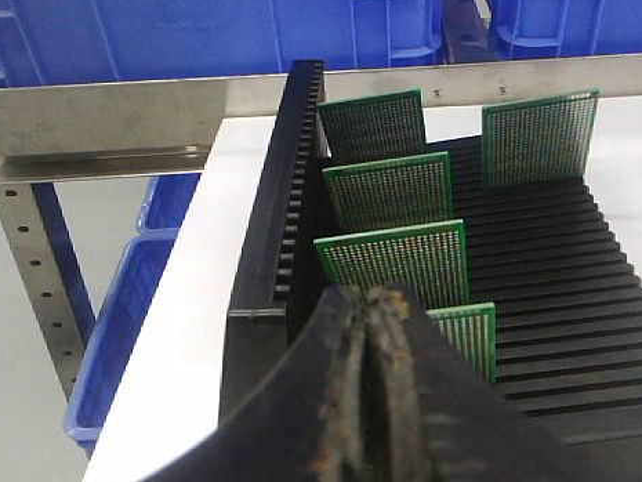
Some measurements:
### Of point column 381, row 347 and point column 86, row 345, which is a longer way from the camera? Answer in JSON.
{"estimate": "point column 86, row 345"}

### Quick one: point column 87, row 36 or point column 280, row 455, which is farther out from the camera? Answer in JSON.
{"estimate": "point column 87, row 36"}

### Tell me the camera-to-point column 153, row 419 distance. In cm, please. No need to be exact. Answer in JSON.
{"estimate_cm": 33}

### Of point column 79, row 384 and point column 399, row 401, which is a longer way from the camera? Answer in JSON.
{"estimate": "point column 79, row 384"}

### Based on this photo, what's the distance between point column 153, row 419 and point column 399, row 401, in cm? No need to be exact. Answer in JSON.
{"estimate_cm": 26}

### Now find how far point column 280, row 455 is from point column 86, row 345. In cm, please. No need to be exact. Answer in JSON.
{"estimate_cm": 94}

